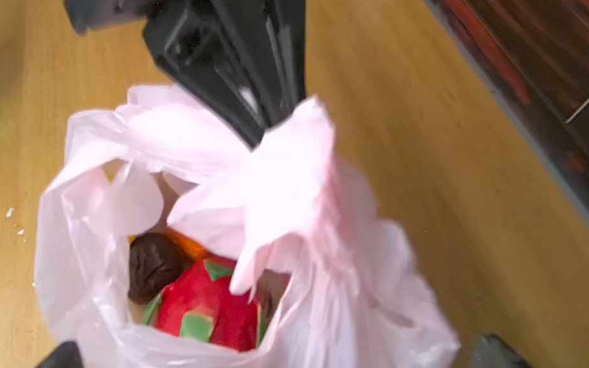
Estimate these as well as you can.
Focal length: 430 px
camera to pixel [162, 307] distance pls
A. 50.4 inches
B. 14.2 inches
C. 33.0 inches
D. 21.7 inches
B
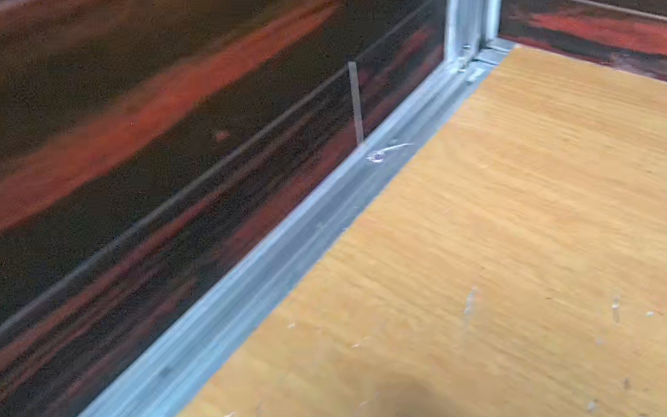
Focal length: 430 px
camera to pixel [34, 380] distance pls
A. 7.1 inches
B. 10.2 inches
B
